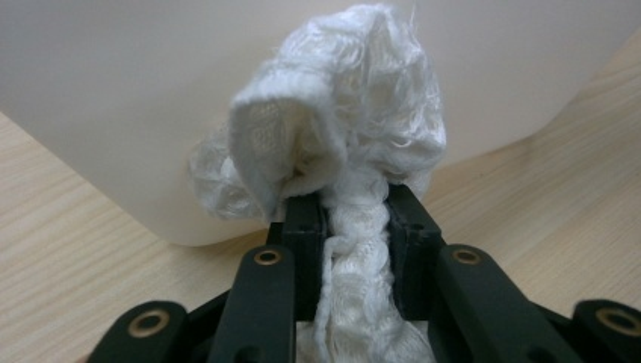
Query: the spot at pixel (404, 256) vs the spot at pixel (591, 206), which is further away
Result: spot at pixel (591, 206)
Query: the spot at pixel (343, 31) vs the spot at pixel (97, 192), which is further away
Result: spot at pixel (97, 192)
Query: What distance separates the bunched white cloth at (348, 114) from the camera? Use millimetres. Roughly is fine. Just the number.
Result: 78
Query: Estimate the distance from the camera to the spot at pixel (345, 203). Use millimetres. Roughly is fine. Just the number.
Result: 87
